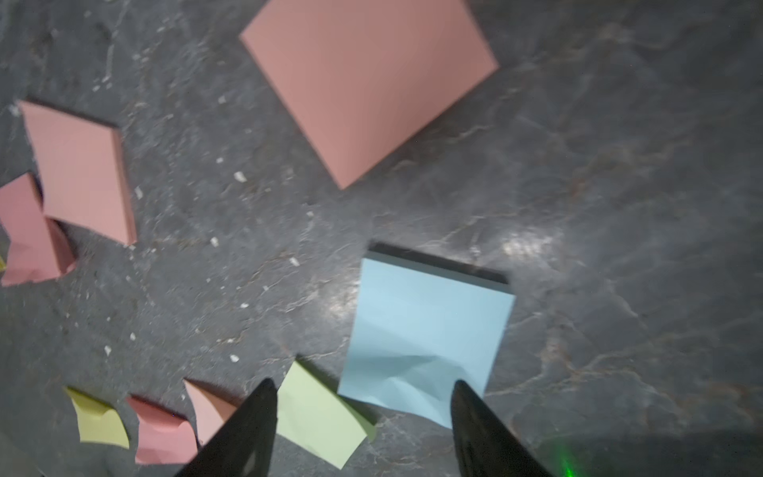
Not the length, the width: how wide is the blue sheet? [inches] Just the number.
3.1
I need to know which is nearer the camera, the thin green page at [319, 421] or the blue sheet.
blue sheet
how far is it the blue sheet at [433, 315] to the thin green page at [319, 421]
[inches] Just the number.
5.6
